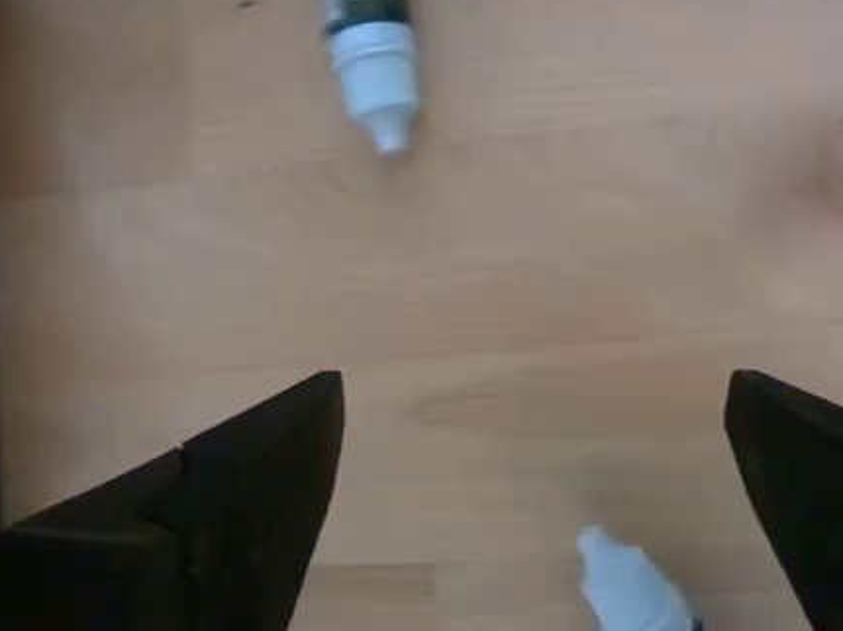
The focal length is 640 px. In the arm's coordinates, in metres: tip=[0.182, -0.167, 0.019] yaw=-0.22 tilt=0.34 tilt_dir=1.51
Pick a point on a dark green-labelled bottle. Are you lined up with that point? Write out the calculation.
Dark green-labelled bottle: at (363, 14)
Going straight down, the gripper lands at: (511, 369)
Error right in the image ≈ -0.030 m
Error up in the image ≈ 0.074 m
Image right, in the arm's axes = (cos(yaw), sin(yaw)) = (cos(-0.22), sin(-0.22)) = (0.976, -0.218)
Image up, in the arm's axes = (-sin(yaw), cos(yaw)) = (0.218, 0.976)
Move = error right * image right + error up * image up = -0.030 * (0.976, -0.218) + 0.074 * (0.218, 0.976) = (-0.013, 0.079) m
Target = tip + move = (0.182, -0.167) + (-0.013, 0.079) = (0.169, -0.088) m
Distance to move = sqrt((-0.013)^2 + 0.079^2) = 0.080 m
Lined up (within 0.02 m)? 0.080 >= 0.02, so no
